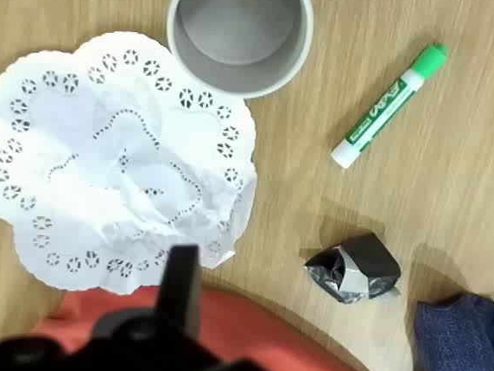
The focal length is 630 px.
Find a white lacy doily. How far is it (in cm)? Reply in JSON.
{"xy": [114, 169], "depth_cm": 50.7}
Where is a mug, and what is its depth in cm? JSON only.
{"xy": [237, 17], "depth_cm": 46.5}
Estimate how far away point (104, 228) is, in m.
0.533
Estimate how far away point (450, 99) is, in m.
0.500
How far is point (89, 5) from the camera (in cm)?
46.9
